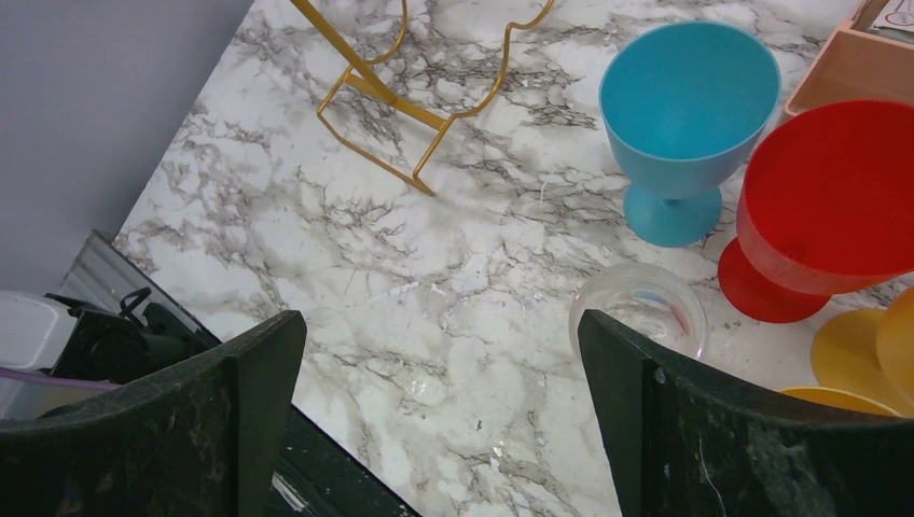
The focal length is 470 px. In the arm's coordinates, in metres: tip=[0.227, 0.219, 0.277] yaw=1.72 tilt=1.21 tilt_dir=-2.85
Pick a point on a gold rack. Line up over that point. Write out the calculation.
Gold rack: at (378, 88)
Where the gripper would land: (572, 376)
Gap right in the picture ≈ -0.146 m
Gap up in the picture ≈ 0.266 m
Picture right, in the arm's axes = (cos(yaw), sin(yaw)) = (cos(1.72), sin(1.72)) = (-0.149, 0.989)
Picture up, in the arm's axes = (-sin(yaw), cos(yaw)) = (-0.989, -0.149)
Move = gap right × picture right + gap up × picture up = -0.146 × (-0.149, 0.989) + 0.266 × (-0.989, -0.149) = (-0.241, -0.184) m
Target = tip + move = (0.227, 0.219) + (-0.241, -0.184) = (-0.014, 0.035) m
Length of the move = √((-0.241)² + (-0.184)²) = 0.303 m
Lined up already (within 0.02 m)? 0.303 ≥ 0.02, so no
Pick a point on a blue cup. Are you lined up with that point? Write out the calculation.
Blue cup: at (690, 86)
Where the gripper would land: (572, 376)
Gap right in the picture ≈ 0.104 m
Gap up in the picture ≈ 0.155 m
Picture right, in the arm's axes = (cos(yaw), sin(yaw)) = (cos(1.72), sin(1.72)) = (-0.149, 0.989)
Picture up, in the arm's axes = (-sin(yaw), cos(yaw)) = (-0.989, -0.149)
Move = gap right × picture right + gap up × picture up = 0.104 × (-0.149, 0.989) + 0.155 × (-0.989, -0.149) = (-0.169, 0.080) m
Target = tip + move = (0.227, 0.219) + (-0.169, 0.080) = (0.058, 0.299) m
Length of the move = √((-0.169)² + 0.080²) = 0.187 m
Lined up (within 0.02 m)? 0.187 ≥ 0.02, so no
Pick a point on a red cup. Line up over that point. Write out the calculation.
Red cup: at (855, 162)
Where the gripper would land: (572, 376)
Gap right in the picture ≈ 0.168 m
Gap up in the picture ≈ 0.086 m
Picture right, in the arm's axes = (cos(yaw), sin(yaw)) = (cos(1.72), sin(1.72)) = (-0.149, 0.989)
Picture up, in the arm's axes = (-sin(yaw), cos(yaw)) = (-0.989, -0.149)
Move = gap right × picture right + gap up × picture up = 0.168 × (-0.149, 0.989) + 0.086 × (-0.989, -0.149) = (-0.110, 0.153) m
Target = tip + move = (0.227, 0.219) + (-0.110, 0.153) = (0.117, 0.372) m
Length of the move = √((-0.110)² + 0.153²) = 0.188 m
Lined up already (within 0.02 m)? 0.188 ≥ 0.02, so no
